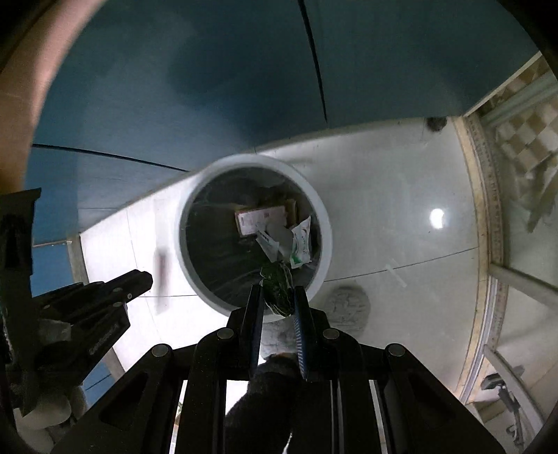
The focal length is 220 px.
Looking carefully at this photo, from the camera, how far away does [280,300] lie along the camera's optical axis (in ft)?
0.398

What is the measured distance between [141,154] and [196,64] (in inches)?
9.19

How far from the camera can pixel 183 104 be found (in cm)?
21.2

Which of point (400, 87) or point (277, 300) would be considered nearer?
point (277, 300)

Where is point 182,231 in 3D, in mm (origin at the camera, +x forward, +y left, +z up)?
(337, 164, 15)

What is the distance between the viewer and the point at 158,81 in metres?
0.149

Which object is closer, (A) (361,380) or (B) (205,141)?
(A) (361,380)

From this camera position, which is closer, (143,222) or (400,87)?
(400,87)

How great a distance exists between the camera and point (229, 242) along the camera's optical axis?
449mm

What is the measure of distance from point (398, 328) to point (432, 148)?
1.690 feet

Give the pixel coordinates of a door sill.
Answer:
(485,209)

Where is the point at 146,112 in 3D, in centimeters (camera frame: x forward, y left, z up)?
(19.5, 16.8, 16.1)

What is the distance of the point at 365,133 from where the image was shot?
0.476 metres

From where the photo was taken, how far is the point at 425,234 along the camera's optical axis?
470mm

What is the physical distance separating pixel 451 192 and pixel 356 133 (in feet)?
1.018

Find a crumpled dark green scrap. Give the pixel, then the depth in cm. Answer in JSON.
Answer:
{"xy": [277, 287], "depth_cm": 12.5}

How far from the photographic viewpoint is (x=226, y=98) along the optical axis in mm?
230

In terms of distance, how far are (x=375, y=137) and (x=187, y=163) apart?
0.475 metres

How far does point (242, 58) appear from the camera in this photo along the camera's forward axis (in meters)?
0.157
